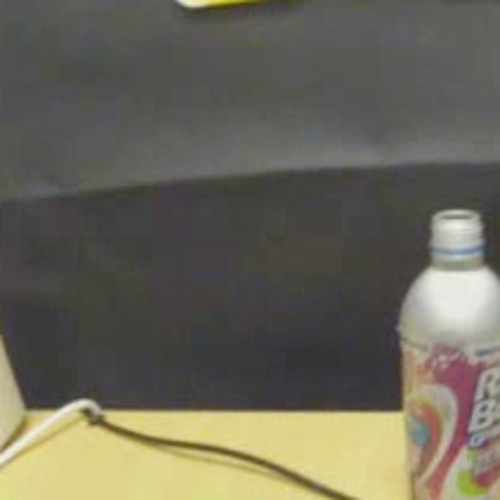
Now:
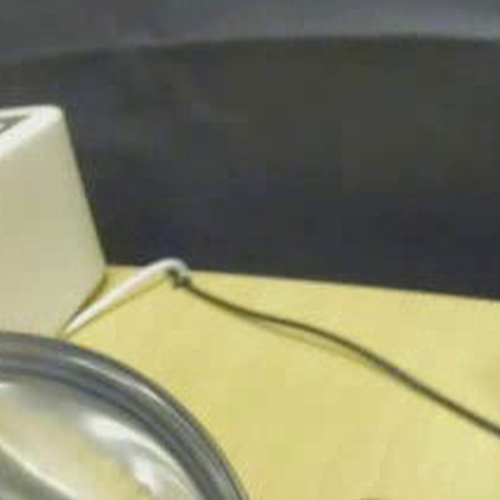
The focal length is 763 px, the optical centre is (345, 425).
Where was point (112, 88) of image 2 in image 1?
[20, 239]
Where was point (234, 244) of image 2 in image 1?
[141, 383]
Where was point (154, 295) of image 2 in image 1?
[71, 433]
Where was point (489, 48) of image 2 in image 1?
[356, 175]
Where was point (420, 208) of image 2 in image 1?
[308, 332]
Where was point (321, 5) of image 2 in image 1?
[203, 148]
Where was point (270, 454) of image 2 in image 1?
out of view
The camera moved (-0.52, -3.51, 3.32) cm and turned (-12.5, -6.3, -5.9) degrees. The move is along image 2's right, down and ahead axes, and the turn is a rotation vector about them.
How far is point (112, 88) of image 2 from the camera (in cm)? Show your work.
Same point in image 1: (20, 239)
Lens distortion: too large to triangulate
Depth by eye ≈ 58.3 cm
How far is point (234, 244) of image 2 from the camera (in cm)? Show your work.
Same point in image 1: (141, 383)
Lens distortion: too large to triangulate
Depth by eye ≈ 67.1 cm
